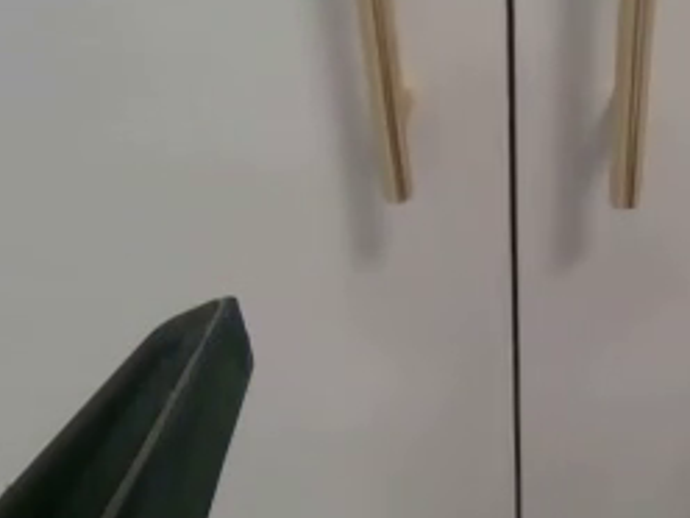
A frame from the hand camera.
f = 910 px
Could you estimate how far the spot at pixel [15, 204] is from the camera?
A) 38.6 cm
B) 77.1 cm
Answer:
A) 38.6 cm
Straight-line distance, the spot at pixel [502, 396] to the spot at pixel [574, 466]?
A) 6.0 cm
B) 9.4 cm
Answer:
A) 6.0 cm
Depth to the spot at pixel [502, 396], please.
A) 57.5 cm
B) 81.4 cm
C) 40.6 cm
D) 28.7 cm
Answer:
C) 40.6 cm
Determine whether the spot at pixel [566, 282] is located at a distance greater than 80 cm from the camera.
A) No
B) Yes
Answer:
A) No
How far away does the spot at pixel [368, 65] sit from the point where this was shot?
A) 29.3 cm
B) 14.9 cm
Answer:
A) 29.3 cm
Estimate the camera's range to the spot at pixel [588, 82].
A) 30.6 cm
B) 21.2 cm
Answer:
A) 30.6 cm
